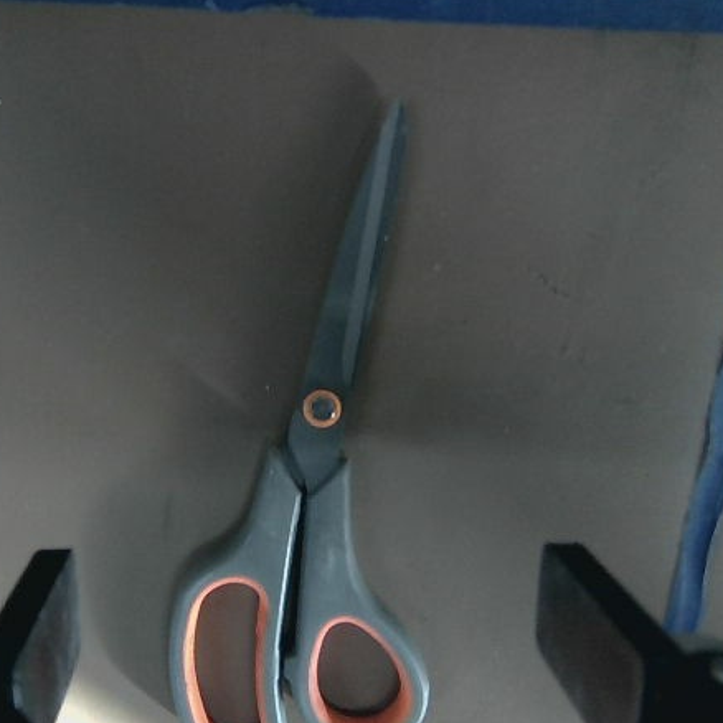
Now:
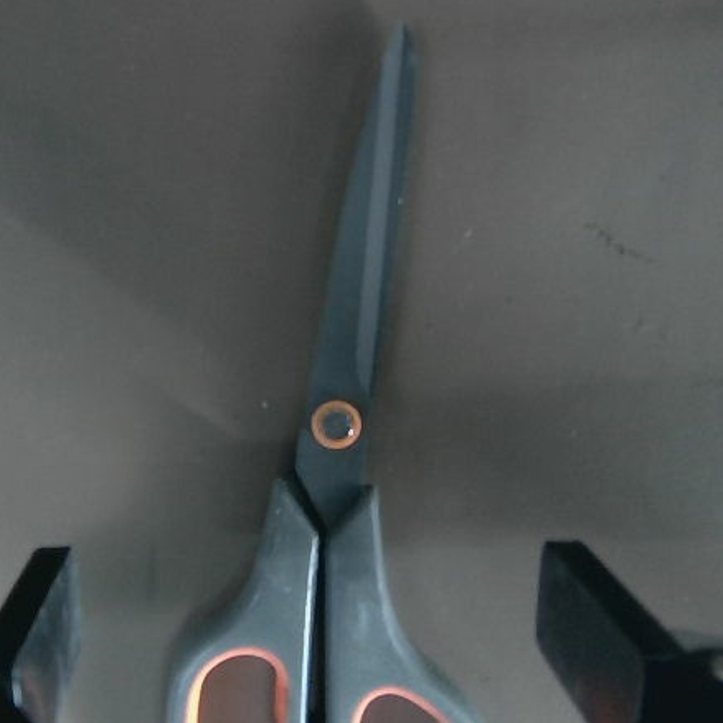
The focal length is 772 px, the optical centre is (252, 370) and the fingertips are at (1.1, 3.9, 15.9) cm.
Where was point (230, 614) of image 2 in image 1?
[227, 550]
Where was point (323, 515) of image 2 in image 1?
[306, 478]
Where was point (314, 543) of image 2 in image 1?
[297, 499]
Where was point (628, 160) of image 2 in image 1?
[565, 221]
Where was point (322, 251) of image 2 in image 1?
[322, 271]
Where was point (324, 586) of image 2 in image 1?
[302, 534]
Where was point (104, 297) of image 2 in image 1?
[148, 292]
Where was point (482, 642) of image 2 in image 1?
[423, 588]
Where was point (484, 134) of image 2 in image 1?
[456, 191]
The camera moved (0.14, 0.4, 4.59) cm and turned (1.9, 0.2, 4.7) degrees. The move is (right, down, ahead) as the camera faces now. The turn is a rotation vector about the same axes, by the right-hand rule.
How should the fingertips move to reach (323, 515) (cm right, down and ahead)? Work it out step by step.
Match in image 1: (306, 478)
Lens distortion: small
With the camera's turn undone = (306, 478) rotated by (-1.9, -0.2, -4.7) degrees = (313, 499)
Shift in y = 499 − 515 = -16 px
Pixels from centre = 499 − 370 = 129 px
Depth = (focal length × move down − pixels from centre × move ahead) / shift = (772 × 0.4 − 129 × 4.59) / (-16) = (308.8 − 592.11) / (-16) = -283.31 / (-16) = 17.7 cm
Right of the camera = (x − centre x) × depth / focal length = (323 − 252) × 17.7 / 772 = 1.6 cm
Down from the camera = (y − centre y) × depth / focal length = (515 − 370) × 17.7 / 772 = 3.3 cm
Offset = (right, down, depth) − fingertips = (1.6, 3.3, 17.7) − (1.1, 3.9, 15.9) = (0.5, -0.6, 1.8) cm
Between the fingers? no
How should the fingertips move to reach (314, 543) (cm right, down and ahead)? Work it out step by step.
Match in image 1: (297, 499)
Lens distortion: small
With the camera's turn undone = (297, 499) rotated by (-1.9, -0.2, -4.7) degrees = (306, 521)
Shift in y = 521 − 543 = -22 px
Pixels from centre = 521 − 370 = 151 px
Depth = (focal length × move down − pixels from centre × move ahead) / shift = (772 × 0.4 − 151 × 4.59) / (-22) = (308.8 − 693.09) / (-22) = -384.29 / (-22) = 17.5 cm
Right of the camera = (x − centre x) × depth / focal length = (314 − 252) × 17.5 / 772 = 1.4 cm
Down from the camera = (y − centre y) × depth / focal length = (543 − 370) × 17.5 / 772 = 3.9 cm
Offset = (right, down, depth) − fingertips = (1.4, 3.9, 17.5) − (1.1, 3.9, 15.9) = (0.3, 0.0, 1.6) cm
Between the fingers? no
